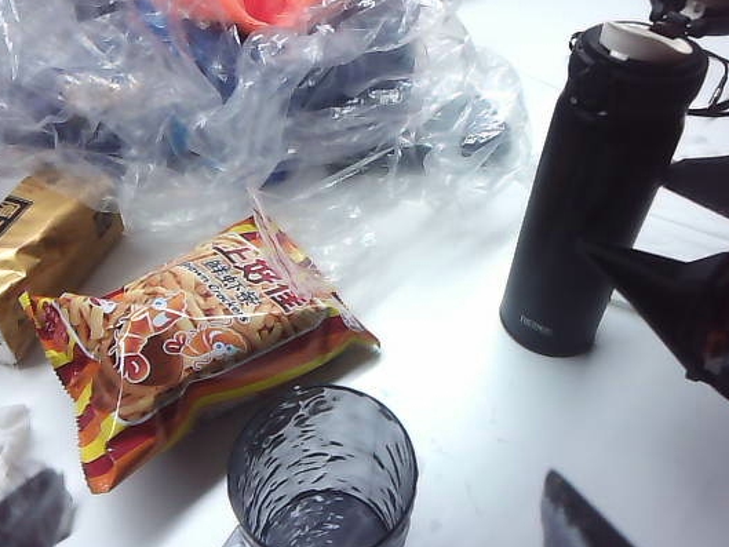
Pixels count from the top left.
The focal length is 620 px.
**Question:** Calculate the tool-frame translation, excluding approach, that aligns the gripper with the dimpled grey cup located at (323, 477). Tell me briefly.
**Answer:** Shift 0.3 in to the left and 7.0 in down.

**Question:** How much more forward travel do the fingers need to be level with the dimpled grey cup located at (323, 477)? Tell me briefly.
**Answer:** 6.2 in along the approach axis.

